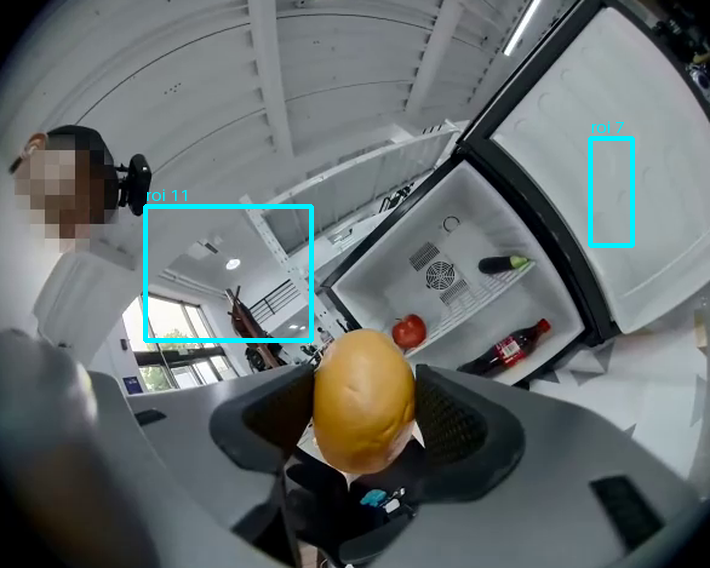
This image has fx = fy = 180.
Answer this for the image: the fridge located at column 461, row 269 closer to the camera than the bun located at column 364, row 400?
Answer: no
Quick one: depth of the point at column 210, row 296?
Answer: 543.1 centimetres
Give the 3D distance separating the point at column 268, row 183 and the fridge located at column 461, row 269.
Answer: 181.0 centimetres
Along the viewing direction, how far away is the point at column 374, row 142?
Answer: 186.3 centimetres
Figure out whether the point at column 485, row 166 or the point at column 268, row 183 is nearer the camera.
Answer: the point at column 485, row 166
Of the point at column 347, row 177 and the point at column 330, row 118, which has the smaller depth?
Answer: the point at column 347, row 177
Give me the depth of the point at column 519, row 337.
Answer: 29.8 centimetres
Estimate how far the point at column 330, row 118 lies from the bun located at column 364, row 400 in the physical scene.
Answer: 231.0 centimetres
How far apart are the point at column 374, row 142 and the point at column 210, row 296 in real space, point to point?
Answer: 665.5 centimetres
